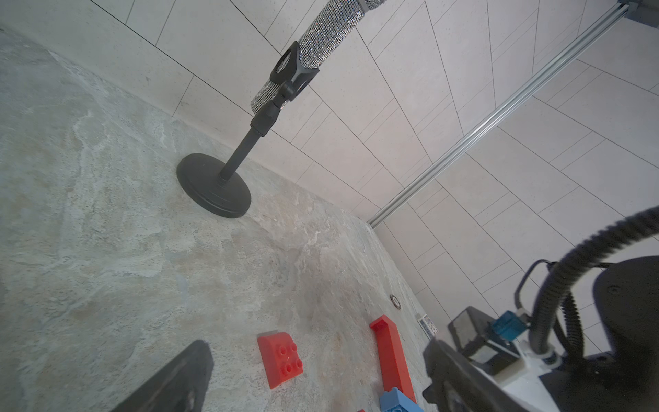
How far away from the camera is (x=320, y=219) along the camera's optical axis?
1.829 ft

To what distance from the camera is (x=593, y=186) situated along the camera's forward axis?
0.602 metres

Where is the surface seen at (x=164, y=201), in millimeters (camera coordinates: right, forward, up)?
(-176, 259, 14)

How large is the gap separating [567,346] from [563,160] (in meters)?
0.705

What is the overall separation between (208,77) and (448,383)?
1.520 ft

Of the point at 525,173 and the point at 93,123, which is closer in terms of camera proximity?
the point at 93,123

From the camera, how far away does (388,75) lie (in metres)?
0.513

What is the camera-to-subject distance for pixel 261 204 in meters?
0.405

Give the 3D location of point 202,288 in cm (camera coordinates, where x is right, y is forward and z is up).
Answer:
(-11.8, 22.9, -6.8)

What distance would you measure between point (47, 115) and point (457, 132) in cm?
90.0

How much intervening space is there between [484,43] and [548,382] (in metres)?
0.659

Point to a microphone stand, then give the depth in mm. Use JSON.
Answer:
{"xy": [213, 185], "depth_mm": 315}

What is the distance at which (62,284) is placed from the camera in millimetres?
156

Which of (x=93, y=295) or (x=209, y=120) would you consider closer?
(x=93, y=295)

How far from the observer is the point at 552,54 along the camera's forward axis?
665 millimetres

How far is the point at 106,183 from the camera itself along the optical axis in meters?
0.224

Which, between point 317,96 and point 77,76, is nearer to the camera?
point 77,76

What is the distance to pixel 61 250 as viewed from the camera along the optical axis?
0.548 feet
